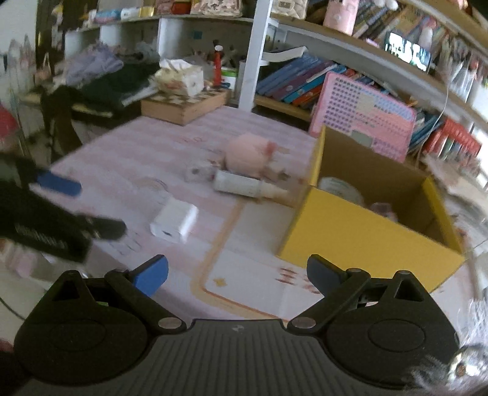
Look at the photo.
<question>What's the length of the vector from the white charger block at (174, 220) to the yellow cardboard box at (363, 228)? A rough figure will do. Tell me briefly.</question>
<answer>The distance is about 22 cm.</answer>
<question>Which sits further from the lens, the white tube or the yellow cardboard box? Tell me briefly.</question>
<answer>The white tube is deeper.</answer>
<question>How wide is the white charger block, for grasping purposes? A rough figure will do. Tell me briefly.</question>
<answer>5 cm wide.</answer>
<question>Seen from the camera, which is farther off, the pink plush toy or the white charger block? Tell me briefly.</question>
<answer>It would be the pink plush toy.</answer>
